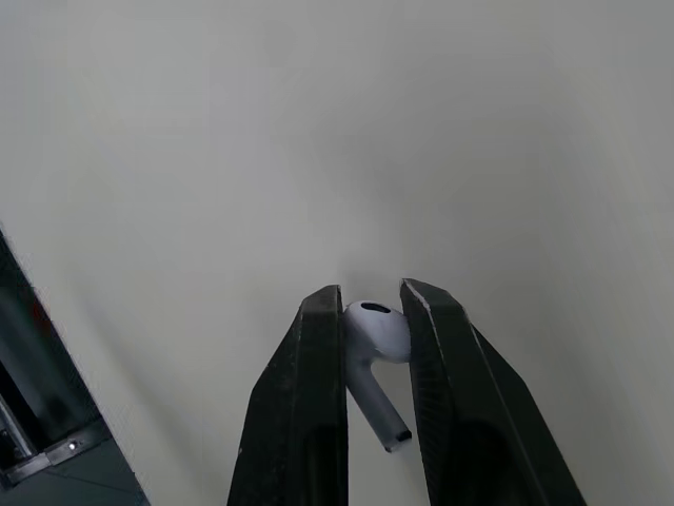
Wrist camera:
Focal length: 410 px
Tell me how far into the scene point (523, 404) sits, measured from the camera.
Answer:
63 millimetres
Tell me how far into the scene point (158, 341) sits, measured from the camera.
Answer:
134 millimetres
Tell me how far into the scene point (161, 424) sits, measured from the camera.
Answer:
139 millimetres
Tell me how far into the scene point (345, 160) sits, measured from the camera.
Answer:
116 millimetres
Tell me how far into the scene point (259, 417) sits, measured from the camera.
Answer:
62 millimetres
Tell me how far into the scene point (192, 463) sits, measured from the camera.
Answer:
141 millimetres
